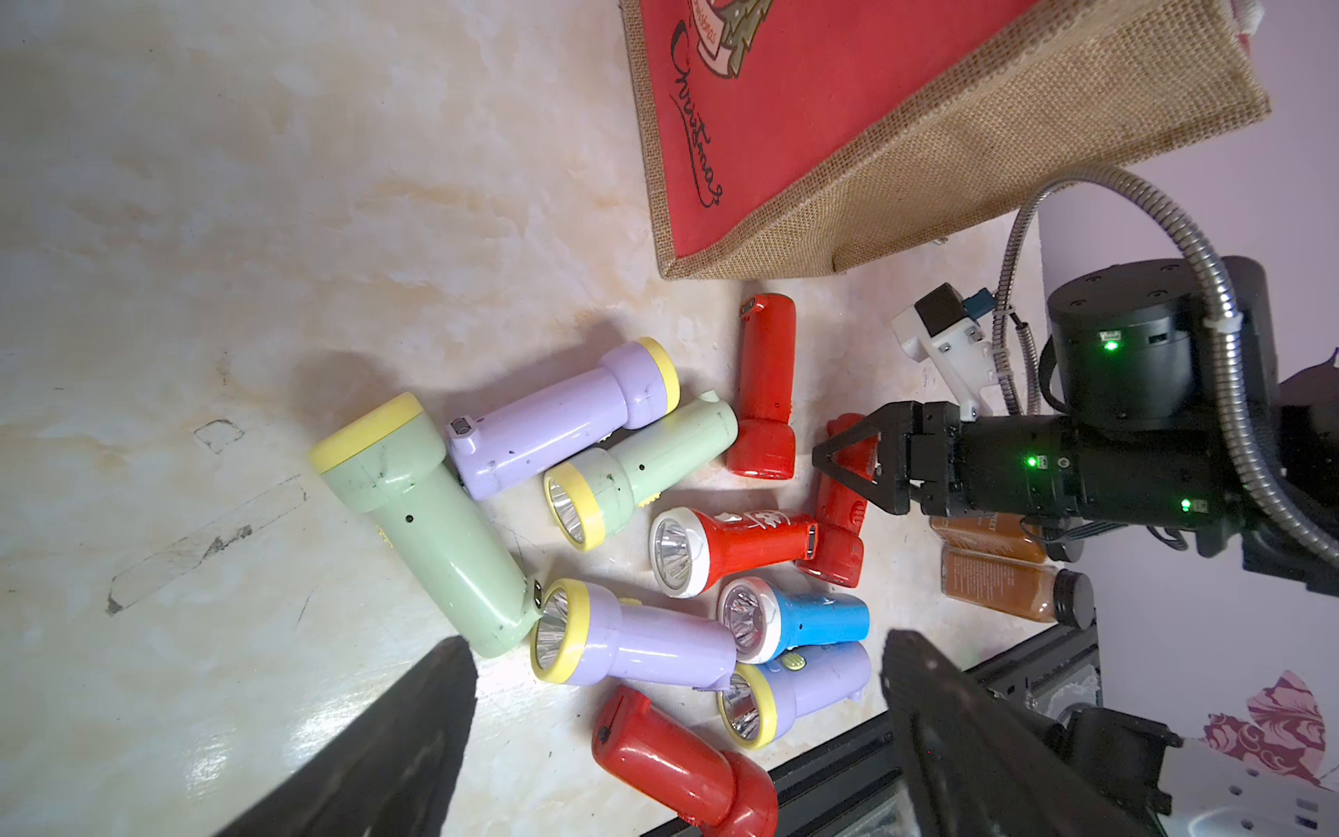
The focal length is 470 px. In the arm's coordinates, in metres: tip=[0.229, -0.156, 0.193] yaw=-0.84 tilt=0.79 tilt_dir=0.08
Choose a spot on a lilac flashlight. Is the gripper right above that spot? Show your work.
Lilac flashlight: at (509, 446)
Spot straight below the gripper: (508, 554)
Error right in the picture ~ -0.004 m
Error up in the picture ~ 0.048 m
Picture right, in the arm's axes = (cos(yaw), sin(yaw)) = (cos(-0.84), sin(-0.84)) = (0.667, -0.745)
Picture up, in the arm's axes = (-sin(yaw), cos(yaw)) = (0.745, 0.667)
Move = error right * picture right + error up * picture up = -0.004 * (0.667, -0.745) + 0.048 * (0.745, 0.667) = (0.033, 0.035) m
New position = tip + move = (0.229, -0.156) + (0.033, 0.035) = (0.262, -0.121) m
Distance to move = sqrt(0.033**2 + 0.035**2) = 0.048 m
Lined up (within 0.02 m)? 0.048 >= 0.02, so no
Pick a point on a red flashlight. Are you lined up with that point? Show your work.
Red flashlight: at (760, 457)
Spot straight below the gripper: (508, 554)
Error right in the picture ~ 0.152 m
Error up in the picture ~ 0.045 m
Picture right, in the arm's axes = (cos(yaw), sin(yaw)) = (cos(-0.84), sin(-0.84)) = (0.667, -0.745)
Picture up, in the arm's axes = (-sin(yaw), cos(yaw)) = (0.745, 0.667)
Move = error right * picture right + error up * picture up = 0.152 * (0.667, -0.745) + 0.045 * (0.745, 0.667) = (0.135, -0.083) m
New position = tip + move = (0.229, -0.156) + (0.135, -0.083) = (0.364, -0.239) m
Distance to move = sqrt(0.135**2 + (-0.083)**2) = 0.158 m
Lined up (within 0.02 m)? 0.158 >= 0.02, so no
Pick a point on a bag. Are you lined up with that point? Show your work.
Bag: at (848, 129)
Spot straight below the gripper: (508, 554)
Error right in the picture ~ 0.105 m
Error up in the picture ~ 0.172 m
Picture right, in the arm's axes = (cos(yaw), sin(yaw)) = (cos(-0.84), sin(-0.84)) = (0.667, -0.745)
Picture up, in the arm's axes = (-sin(yaw), cos(yaw)) = (0.745, 0.667)
Move = error right * picture right + error up * picture up = 0.105 * (0.667, -0.745) + 0.172 * (0.745, 0.667) = (0.198, 0.036) m
New position = tip + move = (0.229, -0.156) + (0.198, 0.036) = (0.427, -0.120) m
Distance to move = sqrt(0.198**2 + 0.036**2) = 0.201 m
Lined up (within 0.02 m)? 0.201 >= 0.02, so no
